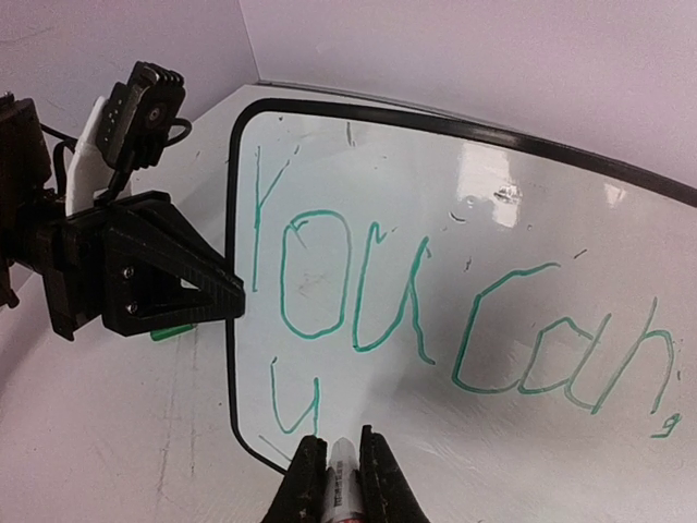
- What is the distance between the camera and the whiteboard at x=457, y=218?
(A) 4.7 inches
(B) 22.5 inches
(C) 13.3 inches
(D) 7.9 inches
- A
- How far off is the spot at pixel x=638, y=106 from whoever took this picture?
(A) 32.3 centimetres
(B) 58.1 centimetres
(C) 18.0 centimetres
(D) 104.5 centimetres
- A
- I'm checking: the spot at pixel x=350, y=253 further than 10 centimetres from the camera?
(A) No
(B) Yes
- B
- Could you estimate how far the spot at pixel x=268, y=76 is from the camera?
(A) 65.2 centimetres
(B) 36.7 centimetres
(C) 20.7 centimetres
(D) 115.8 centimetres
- A
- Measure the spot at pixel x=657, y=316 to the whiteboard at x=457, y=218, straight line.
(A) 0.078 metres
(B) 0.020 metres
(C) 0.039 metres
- A
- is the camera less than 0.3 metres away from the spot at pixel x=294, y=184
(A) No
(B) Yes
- B
